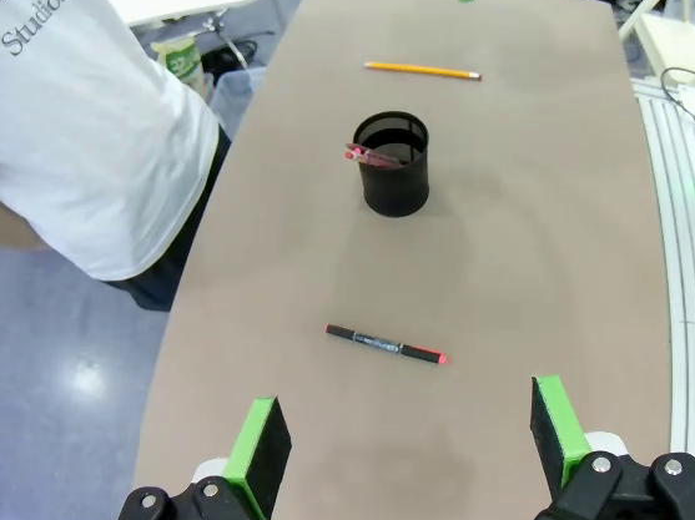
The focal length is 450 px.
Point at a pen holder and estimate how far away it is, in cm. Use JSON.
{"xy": [394, 191], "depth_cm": 50.4}
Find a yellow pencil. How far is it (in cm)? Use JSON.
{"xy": [369, 64], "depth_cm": 65.7}
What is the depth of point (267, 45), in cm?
201.9
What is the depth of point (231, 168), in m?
0.598
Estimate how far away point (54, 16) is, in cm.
35.6
